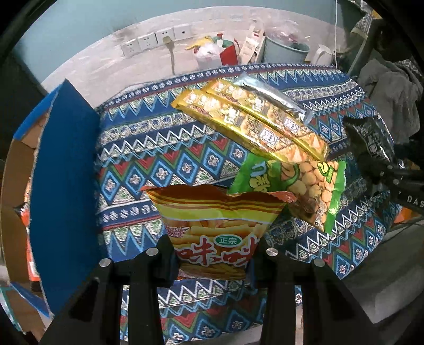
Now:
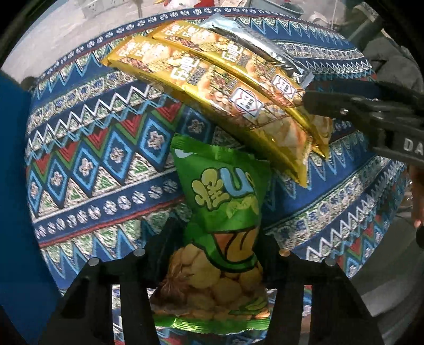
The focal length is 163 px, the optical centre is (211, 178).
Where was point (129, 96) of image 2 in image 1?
[192, 131]
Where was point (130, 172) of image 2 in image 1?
[196, 179]
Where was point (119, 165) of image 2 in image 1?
[188, 174]
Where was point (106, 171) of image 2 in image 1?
[178, 177]
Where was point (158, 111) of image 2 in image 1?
[213, 143]
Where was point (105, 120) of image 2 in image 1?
[176, 145]
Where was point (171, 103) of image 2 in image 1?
[221, 138]
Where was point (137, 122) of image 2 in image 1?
[200, 149]
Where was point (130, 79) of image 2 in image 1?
[191, 119]
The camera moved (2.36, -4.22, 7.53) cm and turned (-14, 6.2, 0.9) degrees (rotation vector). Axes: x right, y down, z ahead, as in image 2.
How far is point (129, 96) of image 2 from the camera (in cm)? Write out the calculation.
Match in image 1: (192, 131)
Lens distortion: too large to triangulate
Depth by eye ~ 11.9 cm
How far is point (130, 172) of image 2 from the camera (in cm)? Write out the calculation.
Match in image 1: (196, 179)
Lens distortion: too large to triangulate
Depth by eye ~ 11.3 cm
